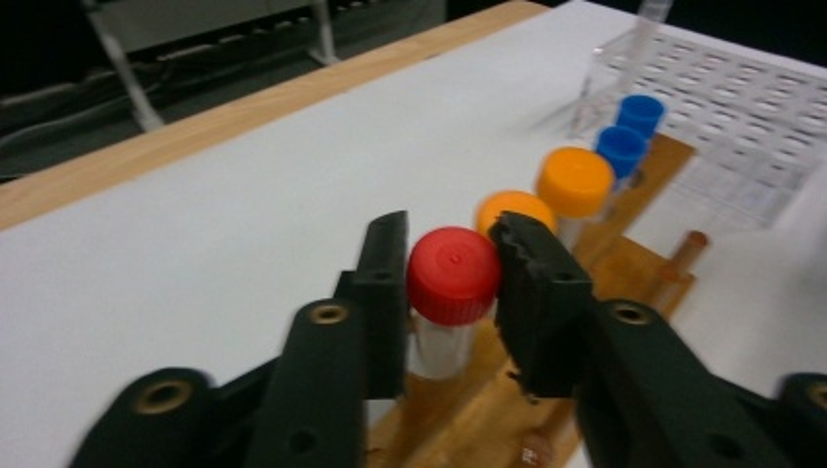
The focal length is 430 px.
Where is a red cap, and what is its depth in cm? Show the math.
Pixel: (455, 262)
Endpoints: (454, 227), (454, 324)
Size in pixels = 324 - 227 = 97 px
Actual size ≈ 2.1 cm
Depth = focal length × actual size / size in pixels = 430 × 2.1 / 97 = 9.3 cm
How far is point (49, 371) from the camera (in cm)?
21.3
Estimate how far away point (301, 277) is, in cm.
25.6
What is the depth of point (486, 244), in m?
0.093
